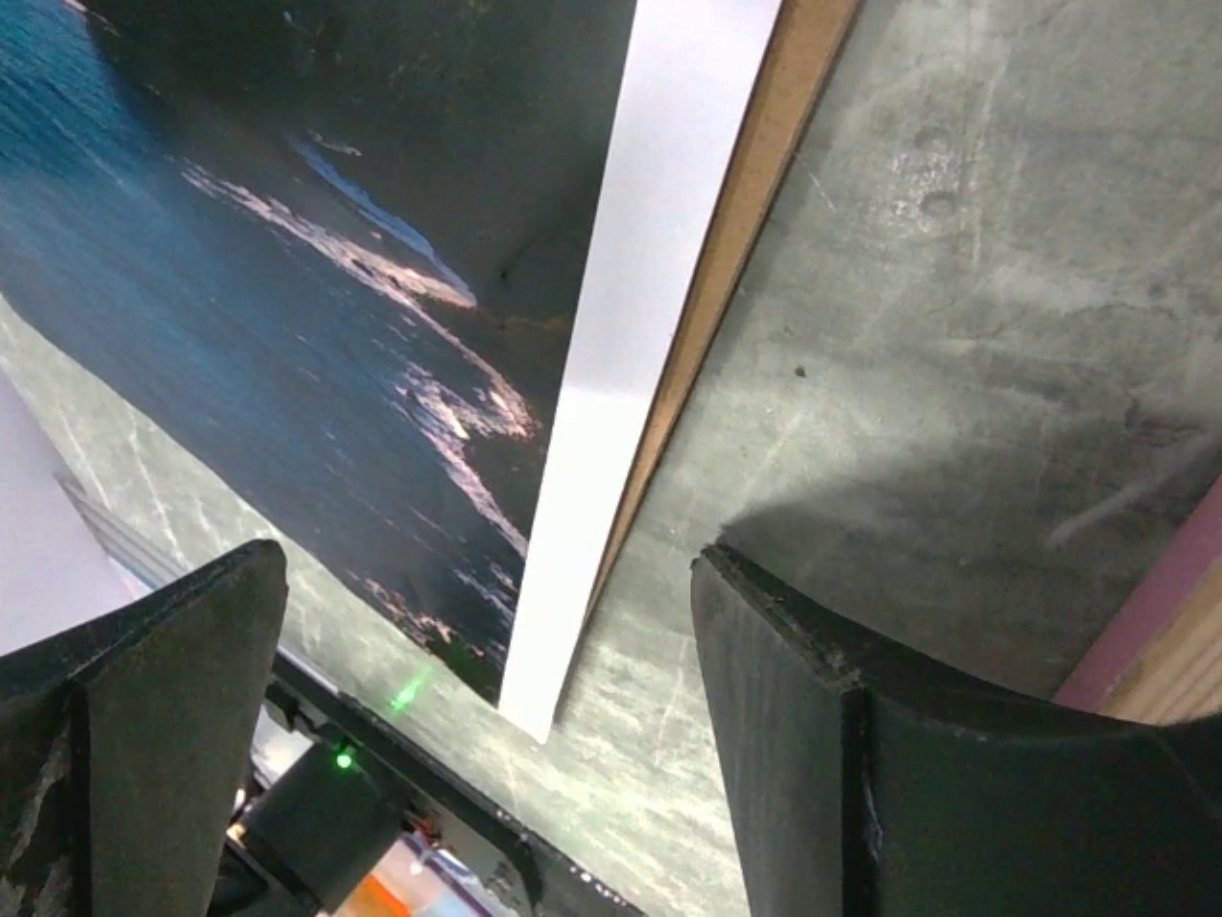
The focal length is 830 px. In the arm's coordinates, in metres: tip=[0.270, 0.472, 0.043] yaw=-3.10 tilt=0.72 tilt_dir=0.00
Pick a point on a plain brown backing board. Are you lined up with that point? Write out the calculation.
Plain brown backing board: at (779, 121)
Spot straight below the gripper: (569, 483)
Error right in the image ≈ 0.024 m
Error up in the image ≈ 0.079 m
Image right, in the arm's axes = (cos(yaw), sin(yaw)) = (cos(-3.10), sin(-3.10)) = (-0.999, -0.042)
Image up, in the arm's axes = (-sin(yaw), cos(yaw)) = (0.042, -0.999)
Move = error right × image right + error up × image up = 0.024 × (-0.999, -0.042) + 0.079 × (0.042, -0.999) = (-0.021, -0.080) m
Target = tip + move = (0.270, 0.472) + (-0.021, -0.080) = (0.249, 0.392) m
Length of the move = √((-0.021)² + (-0.080)²) = 0.083 m
Lined up (within 0.02 m)? 0.083 ≥ 0.02, so no
